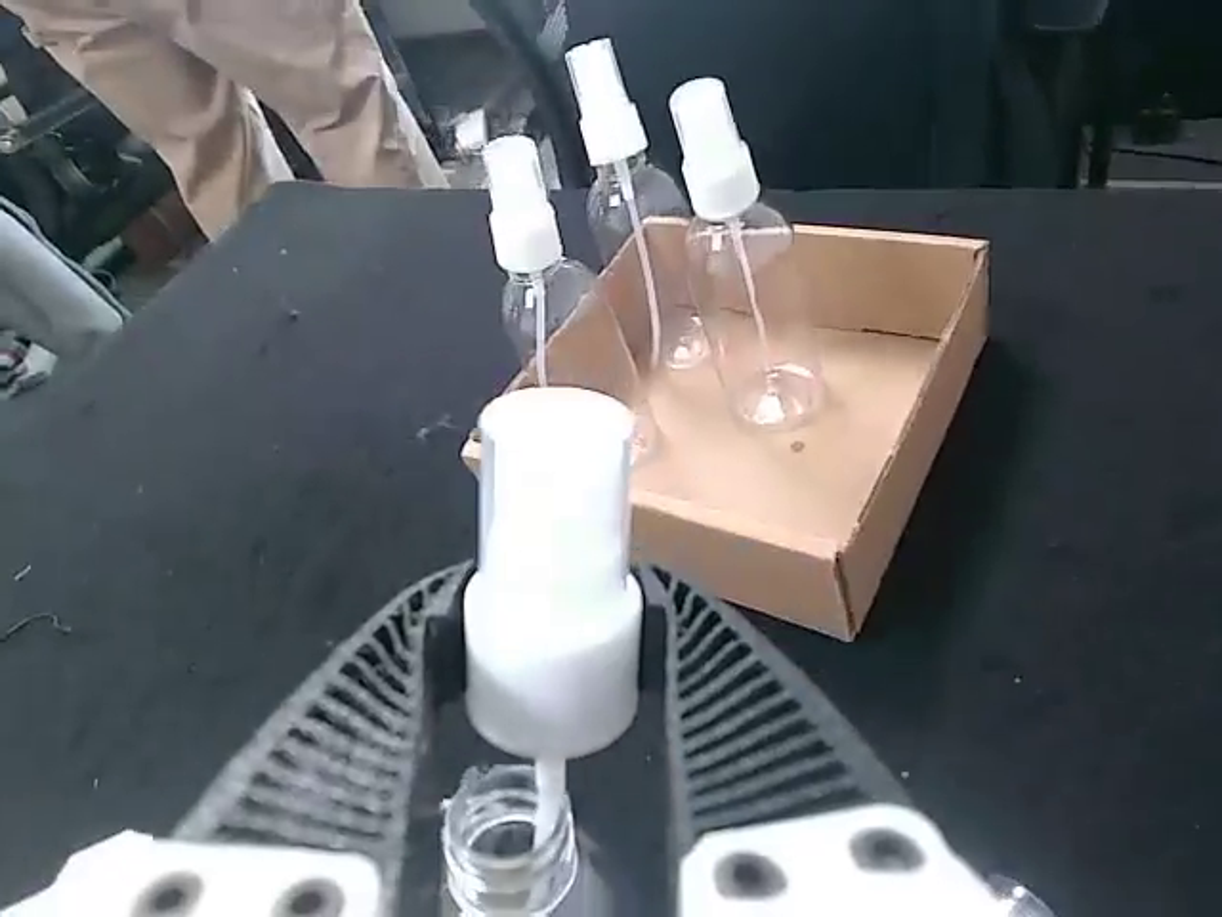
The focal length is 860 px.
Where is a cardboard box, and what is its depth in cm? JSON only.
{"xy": [871, 287], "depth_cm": 33.8}
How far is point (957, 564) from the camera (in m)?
0.283
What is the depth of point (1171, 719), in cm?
23.5
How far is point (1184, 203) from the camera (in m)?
0.354
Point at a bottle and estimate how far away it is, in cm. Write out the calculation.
Position in the image: (757, 325)
Endpoints: (688, 266), (792, 242)
Size in the image = √((792 − 688)² + (266 − 242)²) = 107 px
True size ≈ 3.7 cm
Depth = focal length × true size / size in the image = 860 × 3.7 / 107 = 29.7 cm
